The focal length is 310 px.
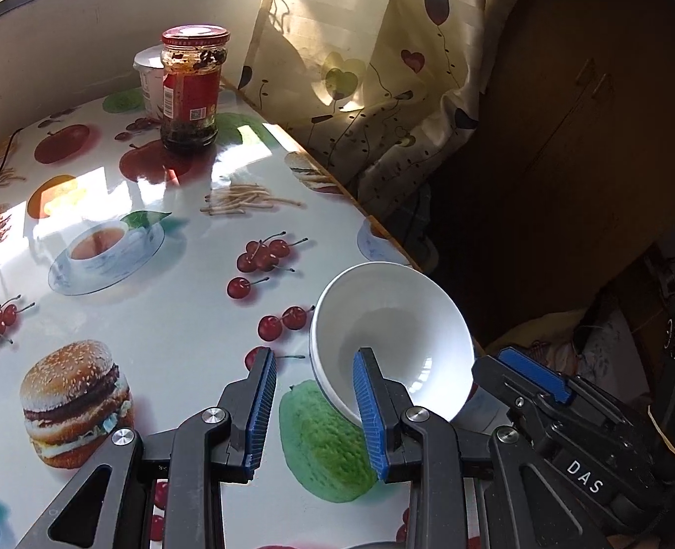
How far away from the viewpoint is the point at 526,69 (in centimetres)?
55.9

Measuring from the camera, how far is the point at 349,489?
0.17 metres

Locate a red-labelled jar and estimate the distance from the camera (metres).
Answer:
(193, 91), 0.224 metres

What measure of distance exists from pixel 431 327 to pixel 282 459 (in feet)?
0.44

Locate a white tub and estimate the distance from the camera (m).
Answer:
(150,78), 0.244 m

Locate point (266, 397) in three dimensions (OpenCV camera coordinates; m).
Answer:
(-0.023, 0.040, 0.091)

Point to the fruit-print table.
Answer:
(164, 304)

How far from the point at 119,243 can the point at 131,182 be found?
7.8 cm

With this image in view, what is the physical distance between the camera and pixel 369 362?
10.8 cm

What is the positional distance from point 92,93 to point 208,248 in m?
0.39

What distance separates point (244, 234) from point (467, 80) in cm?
39.4

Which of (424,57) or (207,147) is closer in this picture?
(207,147)

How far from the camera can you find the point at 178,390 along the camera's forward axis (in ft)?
0.55

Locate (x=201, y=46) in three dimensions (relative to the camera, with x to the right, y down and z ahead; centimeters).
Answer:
(-11.3, -20.2, 19.1)

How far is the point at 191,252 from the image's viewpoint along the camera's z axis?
0.734ft

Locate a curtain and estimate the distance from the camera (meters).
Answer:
[389,70], 0.428 meters

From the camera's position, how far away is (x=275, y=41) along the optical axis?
1.170ft

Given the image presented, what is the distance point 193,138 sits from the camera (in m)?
0.27

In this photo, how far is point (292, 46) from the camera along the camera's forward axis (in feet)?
1.19

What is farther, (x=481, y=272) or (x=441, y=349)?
(x=481, y=272)

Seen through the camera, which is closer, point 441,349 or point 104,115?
point 441,349
